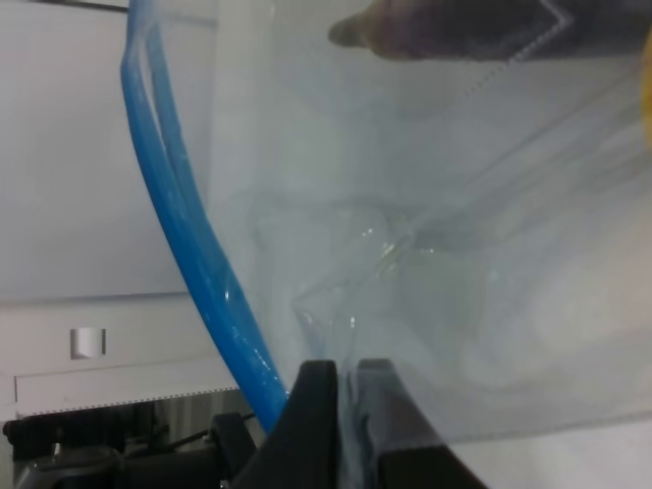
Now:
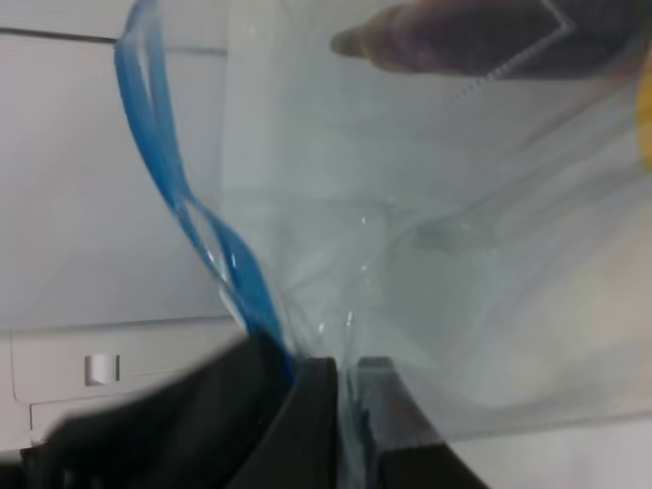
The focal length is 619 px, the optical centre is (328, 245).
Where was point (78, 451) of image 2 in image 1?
on the gripper
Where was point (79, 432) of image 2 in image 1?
on the gripper
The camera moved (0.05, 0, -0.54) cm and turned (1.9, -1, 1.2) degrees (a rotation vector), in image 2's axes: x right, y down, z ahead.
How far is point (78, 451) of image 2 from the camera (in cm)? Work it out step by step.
Same point in image 1: it moves with the camera, so can't triangulate
Depth ≈ 8.4 cm
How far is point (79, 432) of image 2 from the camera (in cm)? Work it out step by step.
Same point in image 1: it moves with the camera, so can't triangulate
Depth ≈ 8.7 cm
